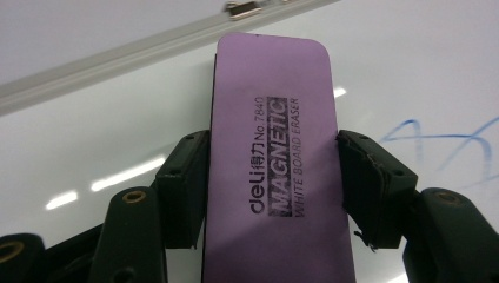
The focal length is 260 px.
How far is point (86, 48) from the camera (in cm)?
15.1
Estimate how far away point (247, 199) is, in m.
0.081
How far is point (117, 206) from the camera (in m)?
0.061
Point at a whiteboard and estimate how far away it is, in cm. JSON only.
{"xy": [413, 51], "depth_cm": 15.2}
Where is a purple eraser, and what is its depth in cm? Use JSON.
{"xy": [278, 242], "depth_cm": 7.7}
